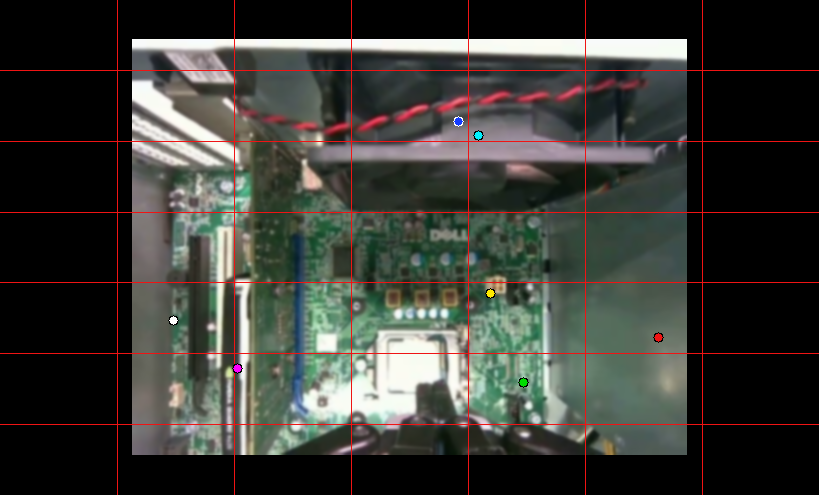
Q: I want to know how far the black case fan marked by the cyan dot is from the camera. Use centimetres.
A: Around 8.6cm.
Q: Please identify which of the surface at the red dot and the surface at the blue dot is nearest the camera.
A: That's the surface at the blue dot.
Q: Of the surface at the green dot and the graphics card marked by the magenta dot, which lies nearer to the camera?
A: Going with the graphics card marked by the magenta dot.
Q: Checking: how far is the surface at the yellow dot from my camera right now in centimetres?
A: I'd estimate 23.1cm.
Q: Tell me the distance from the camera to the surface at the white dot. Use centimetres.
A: That's 22.0cm.
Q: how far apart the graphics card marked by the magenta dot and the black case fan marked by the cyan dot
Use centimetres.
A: I get 14.2cm.
